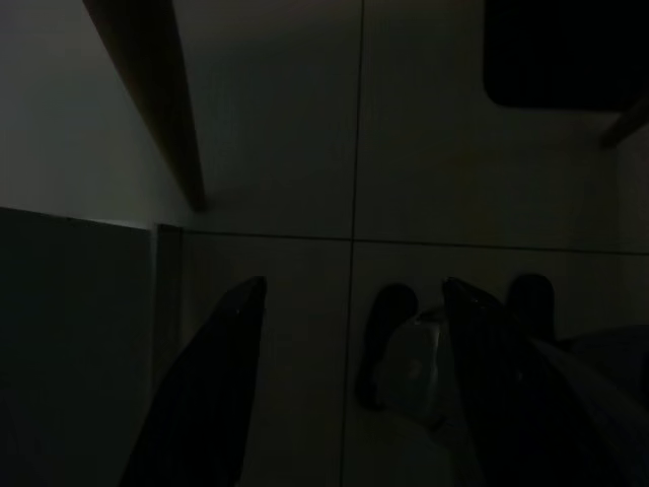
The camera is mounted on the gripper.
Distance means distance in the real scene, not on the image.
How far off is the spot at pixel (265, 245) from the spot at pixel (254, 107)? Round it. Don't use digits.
Eight inches

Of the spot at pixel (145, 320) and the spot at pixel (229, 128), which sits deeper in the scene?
The spot at pixel (229, 128)

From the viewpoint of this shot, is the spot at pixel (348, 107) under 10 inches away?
No

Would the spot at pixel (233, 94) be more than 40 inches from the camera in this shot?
No

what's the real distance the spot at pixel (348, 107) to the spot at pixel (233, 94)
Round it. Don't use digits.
Seven inches

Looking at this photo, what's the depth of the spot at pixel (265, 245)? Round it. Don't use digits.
Twenty-three inches

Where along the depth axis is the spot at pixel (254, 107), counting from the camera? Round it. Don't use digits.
Twenty-four inches

